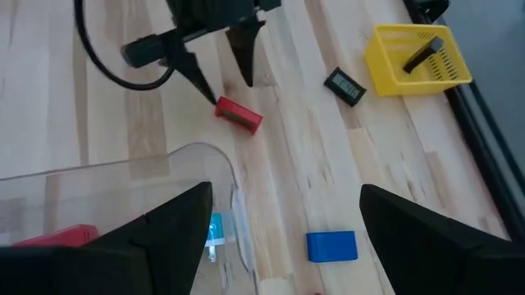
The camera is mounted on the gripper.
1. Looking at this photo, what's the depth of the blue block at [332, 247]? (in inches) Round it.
About 13 inches from the camera.
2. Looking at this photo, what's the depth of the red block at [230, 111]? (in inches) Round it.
About 14 inches from the camera.
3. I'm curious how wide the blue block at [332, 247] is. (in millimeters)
About 34 millimeters.
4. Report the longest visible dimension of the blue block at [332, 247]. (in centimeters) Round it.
I'd guess 6 centimeters.
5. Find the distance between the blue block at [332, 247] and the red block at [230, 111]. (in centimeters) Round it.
It's about 22 centimeters.
